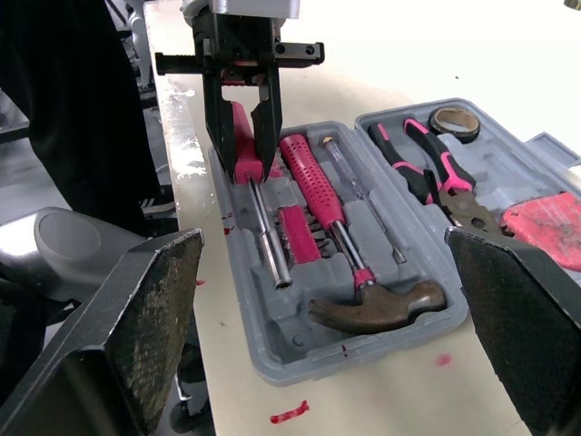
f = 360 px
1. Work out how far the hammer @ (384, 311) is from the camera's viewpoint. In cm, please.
18.9 centimeters
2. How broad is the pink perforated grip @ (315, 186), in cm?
2.1 centimeters
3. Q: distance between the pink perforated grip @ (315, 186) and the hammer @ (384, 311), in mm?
102 millimeters
